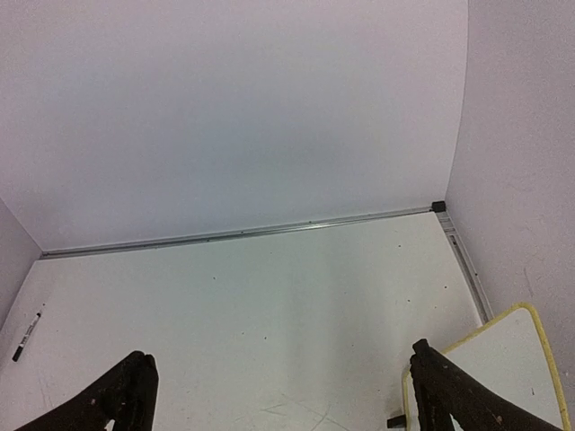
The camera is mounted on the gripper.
the spot at pixel (384, 312) depth (from camera)	47.4 cm
proximity winner the spot at pixel (359, 85) vs the spot at pixel (26, 205)	the spot at pixel (359, 85)
the spot at pixel (236, 277) depth estimate	58.7 cm
the spot at pixel (308, 390) range from camera	40.5 cm
the spot at pixel (429, 76) observed depth	44.7 cm
